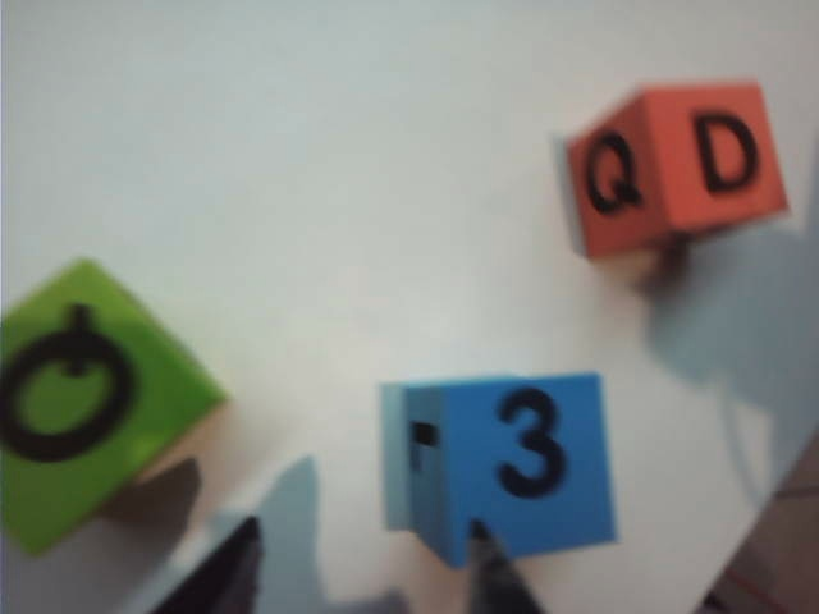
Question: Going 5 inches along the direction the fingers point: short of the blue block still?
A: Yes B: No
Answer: B

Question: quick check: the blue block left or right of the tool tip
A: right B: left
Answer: A

